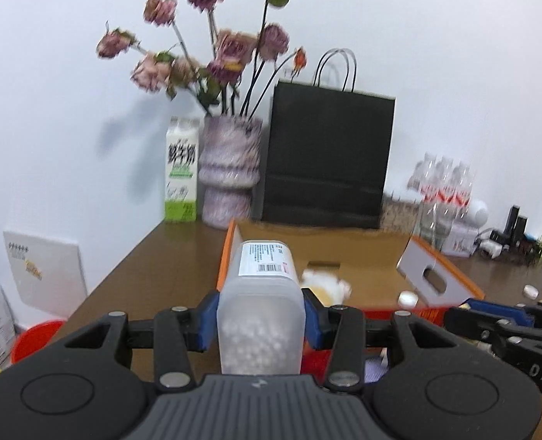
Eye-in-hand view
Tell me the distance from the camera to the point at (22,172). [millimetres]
702
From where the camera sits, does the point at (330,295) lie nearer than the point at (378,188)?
Yes
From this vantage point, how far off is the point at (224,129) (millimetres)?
552
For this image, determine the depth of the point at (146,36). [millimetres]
593
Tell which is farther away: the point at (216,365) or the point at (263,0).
point at (263,0)
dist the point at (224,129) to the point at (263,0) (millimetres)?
373
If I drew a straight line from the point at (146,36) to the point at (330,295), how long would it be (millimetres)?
740
